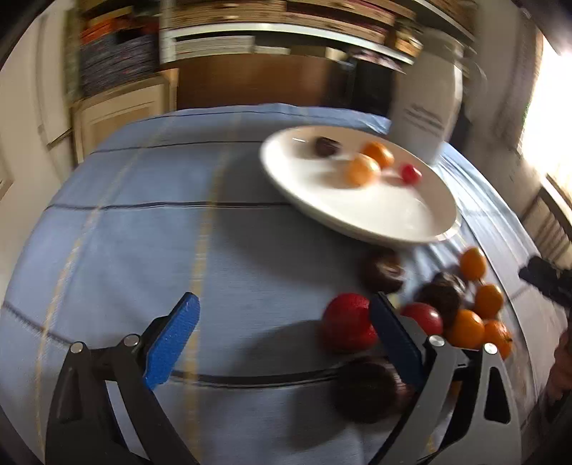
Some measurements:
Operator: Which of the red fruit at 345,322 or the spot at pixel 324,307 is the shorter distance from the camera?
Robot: the red fruit at 345,322
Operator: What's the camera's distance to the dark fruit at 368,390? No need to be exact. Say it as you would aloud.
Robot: ninety-one millimetres
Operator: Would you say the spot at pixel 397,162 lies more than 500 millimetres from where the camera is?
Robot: no
